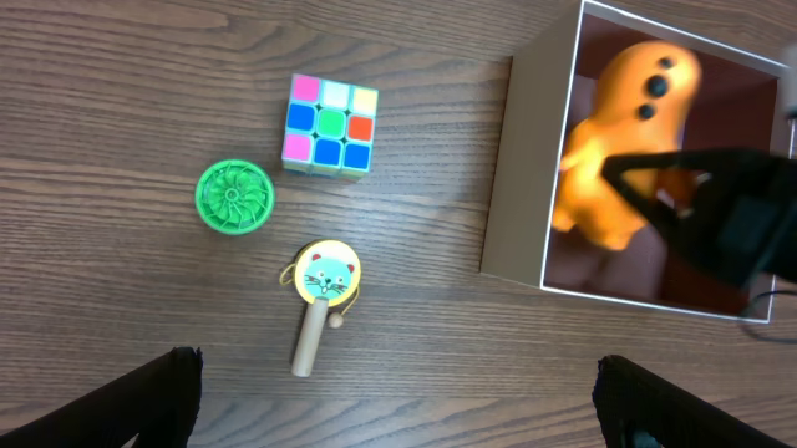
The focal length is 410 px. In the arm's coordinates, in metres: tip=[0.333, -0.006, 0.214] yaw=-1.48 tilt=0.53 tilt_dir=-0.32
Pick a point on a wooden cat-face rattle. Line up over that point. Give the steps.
Wooden cat-face rattle: at (328, 271)
Spot straight below the gripper: (333, 277)
Gap right in the image ≈ -0.005 m
Gap up in the image ≈ 0.004 m
Image right, in the arm's axes = (cos(yaw), sin(yaw)) = (cos(-1.48), sin(-1.48)) = (0.091, -0.996)
Image up, in the arm's axes = (-sin(yaw), cos(yaw)) = (0.996, 0.091)
Move = gap right * image right + gap up * image up = -0.005 * (0.091, -0.996) + 0.004 * (0.996, 0.091) = (0.004, 0.005) m
Target = tip + move = (0.333, -0.006) + (0.004, 0.005) = (0.337, -0.001) m
Distance to move = sqrt(0.004^2 + 0.005^2) = 0.006 m
Lined up to begin with (within 0.02 m)? 0.006 < 0.02, so yes
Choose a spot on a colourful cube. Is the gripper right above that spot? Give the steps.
Colourful cube: at (330, 122)
Spot straight below the gripper: (333, 277)
Gap right in the image ≈ -0.007 m
Gap up in the image ≈ 0.103 m
Image right, in the arm's axes = (cos(yaw), sin(yaw)) = (cos(-1.48), sin(-1.48)) = (0.091, -0.996)
Image up, in the arm's axes = (-sin(yaw), cos(yaw)) = (0.996, 0.091)
Move = gap right * image right + gap up * image up = -0.007 * (0.091, -0.996) + 0.103 * (0.996, 0.091) = (0.102, 0.016) m
Target = tip + move = (0.333, -0.006) + (0.102, 0.016) = (0.435, 0.010) m
Distance to move = sqrt(0.102^2 + 0.016^2) = 0.103 m
Lined up (within 0.02 m)? 0.103 >= 0.02, so no
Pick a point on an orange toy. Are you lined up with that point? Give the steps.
Orange toy: at (649, 81)
Spot straight below the gripper: (333, 277)
Gap right in the image ≈ 0.195 m
Gap up in the image ≈ 0.133 m
Image right, in the arm's axes = (cos(yaw), sin(yaw)) = (cos(-1.48), sin(-1.48)) = (0.091, -0.996)
Image up, in the arm's axes = (-sin(yaw), cos(yaw)) = (0.996, 0.091)
Move = gap right * image right + gap up * image up = 0.195 * (0.091, -0.996) + 0.133 * (0.996, 0.091) = (0.150, -0.182) m
Target = tip + move = (0.333, -0.006) + (0.150, -0.182) = (0.483, -0.188) m
Distance to move = sqrt(0.150^2 + (-0.182)^2) = 0.236 m
Lined up (within 0.02 m)? 0.236 >= 0.02, so no
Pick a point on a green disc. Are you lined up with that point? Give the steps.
Green disc: at (233, 186)
Spot straight below the gripper: (333, 277)
Gap right in the image ≈ -0.070 m
Gap up in the image ≈ 0.064 m
Image right, in the arm's axes = (cos(yaw), sin(yaw)) = (cos(-1.48), sin(-1.48)) = (0.091, -0.996)
Image up, in the arm's axes = (-sin(yaw), cos(yaw)) = (0.996, 0.091)
Move = gap right * image right + gap up * image up = -0.070 * (0.091, -0.996) + 0.064 * (0.996, 0.091) = (0.057, 0.076) m
Target = tip + move = (0.333, -0.006) + (0.057, 0.076) = (0.390, 0.070) m
Distance to move = sqrt(0.057^2 + 0.076^2) = 0.095 m
Lined up (within 0.02 m)? 0.095 >= 0.02, so no
